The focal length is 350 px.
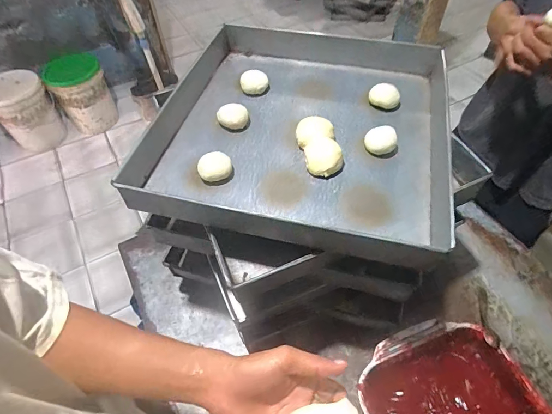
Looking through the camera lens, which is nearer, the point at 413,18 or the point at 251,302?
the point at 251,302

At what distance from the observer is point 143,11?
2.14 m

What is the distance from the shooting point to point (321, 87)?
69.0 cm

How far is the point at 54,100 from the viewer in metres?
2.00

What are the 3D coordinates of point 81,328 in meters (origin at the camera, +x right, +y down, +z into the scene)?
(-0.197, 0.123, 0.354)

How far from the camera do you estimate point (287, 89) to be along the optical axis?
2.238 feet

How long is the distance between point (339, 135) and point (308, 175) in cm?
11.2

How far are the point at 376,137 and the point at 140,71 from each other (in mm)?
2195

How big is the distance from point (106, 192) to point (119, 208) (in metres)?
0.13

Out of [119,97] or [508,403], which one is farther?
[119,97]

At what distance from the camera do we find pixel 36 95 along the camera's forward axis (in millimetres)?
1937

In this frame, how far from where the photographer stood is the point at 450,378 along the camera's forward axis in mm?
588

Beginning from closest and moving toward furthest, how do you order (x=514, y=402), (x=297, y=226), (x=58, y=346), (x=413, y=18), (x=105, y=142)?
(x=58, y=346) → (x=297, y=226) → (x=514, y=402) → (x=413, y=18) → (x=105, y=142)

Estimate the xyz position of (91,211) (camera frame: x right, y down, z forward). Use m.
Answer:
(-0.974, 0.022, 1.856)

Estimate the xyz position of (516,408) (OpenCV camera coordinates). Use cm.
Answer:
(38.3, 32.0, 55.8)

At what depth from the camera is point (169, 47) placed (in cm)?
257.1

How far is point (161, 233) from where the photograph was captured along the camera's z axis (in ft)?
1.92

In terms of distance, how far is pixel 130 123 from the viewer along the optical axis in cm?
219.2

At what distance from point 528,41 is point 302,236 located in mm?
521

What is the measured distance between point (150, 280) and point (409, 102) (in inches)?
25.50

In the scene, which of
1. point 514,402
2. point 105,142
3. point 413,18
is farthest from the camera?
point 105,142

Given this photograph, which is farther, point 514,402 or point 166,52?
point 166,52

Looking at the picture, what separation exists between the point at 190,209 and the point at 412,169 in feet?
1.14
